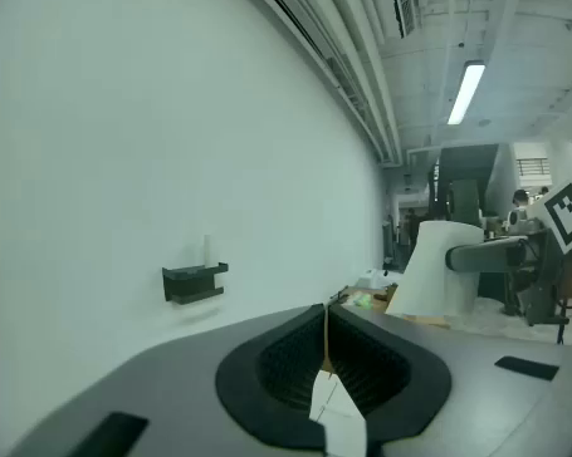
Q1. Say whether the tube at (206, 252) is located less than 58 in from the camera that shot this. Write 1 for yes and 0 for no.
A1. 1

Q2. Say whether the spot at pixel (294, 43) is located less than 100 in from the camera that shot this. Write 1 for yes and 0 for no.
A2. 1

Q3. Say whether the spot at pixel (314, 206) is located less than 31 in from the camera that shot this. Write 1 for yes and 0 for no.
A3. 0

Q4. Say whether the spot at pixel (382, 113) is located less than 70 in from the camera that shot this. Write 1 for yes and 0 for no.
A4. 0

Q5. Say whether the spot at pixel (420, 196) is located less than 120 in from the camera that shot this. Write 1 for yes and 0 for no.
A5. 0

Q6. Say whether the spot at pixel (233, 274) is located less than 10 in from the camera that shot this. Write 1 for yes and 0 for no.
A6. 0

